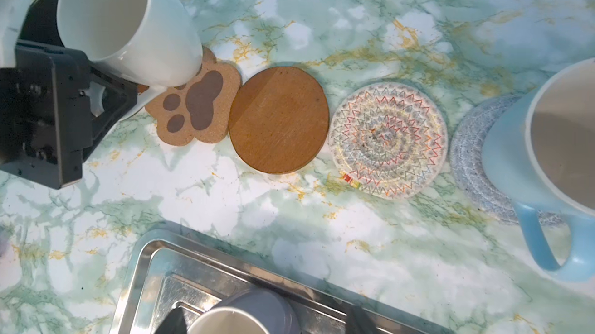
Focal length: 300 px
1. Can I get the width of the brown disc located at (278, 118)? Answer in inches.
about 4.2 in
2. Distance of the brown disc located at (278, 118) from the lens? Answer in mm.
about 323 mm
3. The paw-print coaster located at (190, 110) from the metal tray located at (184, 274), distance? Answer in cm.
about 17.4 cm
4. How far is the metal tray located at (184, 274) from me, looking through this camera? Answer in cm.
about 33.3 cm
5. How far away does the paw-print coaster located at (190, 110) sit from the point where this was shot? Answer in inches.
about 14.2 in
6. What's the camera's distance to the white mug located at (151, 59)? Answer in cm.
about 22.9 cm
